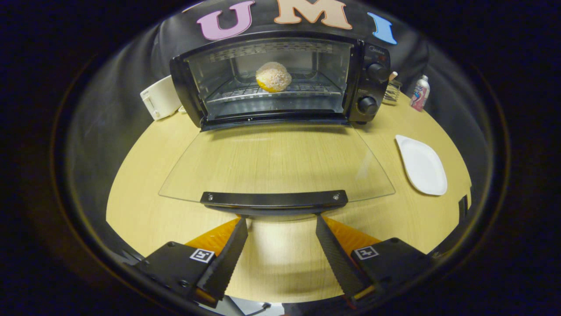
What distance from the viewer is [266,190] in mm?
170

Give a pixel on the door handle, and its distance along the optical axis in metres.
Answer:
(274, 199), 0.124 metres

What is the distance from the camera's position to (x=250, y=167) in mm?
194

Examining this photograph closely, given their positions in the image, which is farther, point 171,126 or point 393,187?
point 171,126

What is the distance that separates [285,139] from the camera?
0.749 feet

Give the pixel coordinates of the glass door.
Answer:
[276,162]

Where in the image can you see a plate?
(421, 164)

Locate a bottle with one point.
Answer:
(420,92)

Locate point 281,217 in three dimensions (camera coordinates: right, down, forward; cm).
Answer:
(-0.3, 6.5, 14.5)

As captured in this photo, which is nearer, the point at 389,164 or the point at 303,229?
the point at 303,229

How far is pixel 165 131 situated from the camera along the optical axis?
28.4 centimetres

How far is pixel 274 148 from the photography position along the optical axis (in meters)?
0.217

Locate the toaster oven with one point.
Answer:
(280, 79)

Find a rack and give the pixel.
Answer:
[392, 90]

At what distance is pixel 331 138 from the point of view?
0.227 metres

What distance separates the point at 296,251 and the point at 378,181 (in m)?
0.151

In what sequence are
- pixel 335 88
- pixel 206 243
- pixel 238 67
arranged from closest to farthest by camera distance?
pixel 206 243
pixel 335 88
pixel 238 67

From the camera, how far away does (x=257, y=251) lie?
122 millimetres

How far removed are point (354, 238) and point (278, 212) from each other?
0.236 ft

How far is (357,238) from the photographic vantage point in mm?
86

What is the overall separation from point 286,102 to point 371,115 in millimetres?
156

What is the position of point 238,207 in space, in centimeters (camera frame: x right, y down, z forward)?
(-4.2, 4.6, 12.3)

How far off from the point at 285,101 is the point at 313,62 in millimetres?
211
